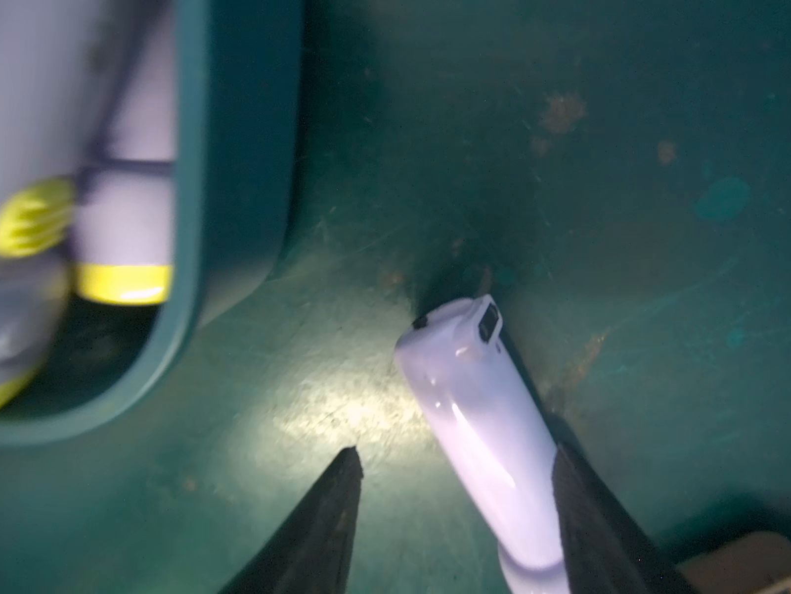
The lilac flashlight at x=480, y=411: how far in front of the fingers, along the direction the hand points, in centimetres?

1.9 centimetres

